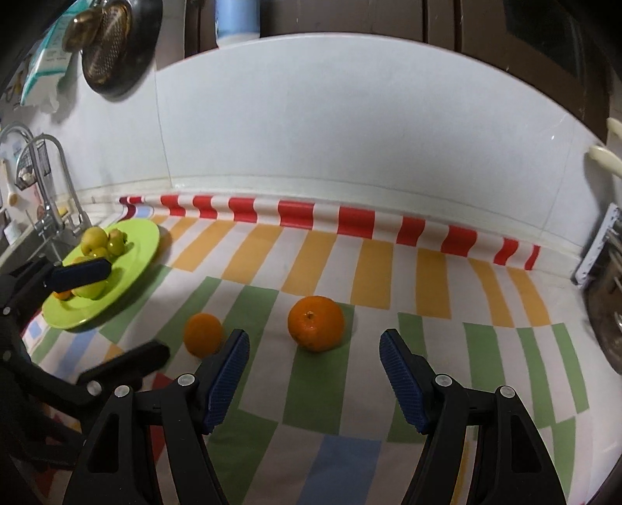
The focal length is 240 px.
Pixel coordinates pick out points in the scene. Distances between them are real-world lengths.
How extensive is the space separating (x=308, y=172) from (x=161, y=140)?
247mm

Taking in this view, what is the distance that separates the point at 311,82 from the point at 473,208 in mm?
247

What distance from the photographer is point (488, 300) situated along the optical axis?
213mm

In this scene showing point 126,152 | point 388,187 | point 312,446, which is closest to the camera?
point 312,446

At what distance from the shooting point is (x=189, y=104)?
23.8cm

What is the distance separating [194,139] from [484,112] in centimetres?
37.3

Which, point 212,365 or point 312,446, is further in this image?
point 312,446

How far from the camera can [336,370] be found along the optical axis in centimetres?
16.5

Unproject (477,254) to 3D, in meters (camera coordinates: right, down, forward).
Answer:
(0.215, -0.017, 0.263)

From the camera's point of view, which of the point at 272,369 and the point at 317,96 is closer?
the point at 272,369

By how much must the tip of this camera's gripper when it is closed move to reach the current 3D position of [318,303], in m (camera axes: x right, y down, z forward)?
(0.001, -0.011, 0.040)

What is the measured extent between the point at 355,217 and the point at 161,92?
0.339m

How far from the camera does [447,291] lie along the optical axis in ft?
0.740

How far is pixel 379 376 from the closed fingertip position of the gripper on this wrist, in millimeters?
72

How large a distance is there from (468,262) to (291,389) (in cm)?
25.7

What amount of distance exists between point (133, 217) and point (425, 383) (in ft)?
1.636

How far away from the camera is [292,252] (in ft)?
0.885

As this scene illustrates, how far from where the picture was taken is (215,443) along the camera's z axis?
0.382 ft

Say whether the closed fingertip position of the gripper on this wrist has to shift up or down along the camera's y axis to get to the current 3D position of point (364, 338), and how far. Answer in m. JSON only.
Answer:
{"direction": "down", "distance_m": 0.021}

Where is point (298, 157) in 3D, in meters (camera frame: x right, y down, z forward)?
(-0.019, -0.133, 0.270)

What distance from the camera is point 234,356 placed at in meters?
0.096

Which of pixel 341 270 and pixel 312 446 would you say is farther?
pixel 341 270

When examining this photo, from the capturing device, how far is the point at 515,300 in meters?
0.210

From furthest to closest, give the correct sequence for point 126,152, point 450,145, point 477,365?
point 126,152
point 450,145
point 477,365

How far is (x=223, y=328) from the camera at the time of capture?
190mm

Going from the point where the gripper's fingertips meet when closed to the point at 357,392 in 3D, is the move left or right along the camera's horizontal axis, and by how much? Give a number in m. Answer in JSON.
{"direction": "right", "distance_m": 0.029}

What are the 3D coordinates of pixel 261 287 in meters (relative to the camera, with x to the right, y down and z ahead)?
(-0.051, 0.020, 0.228)
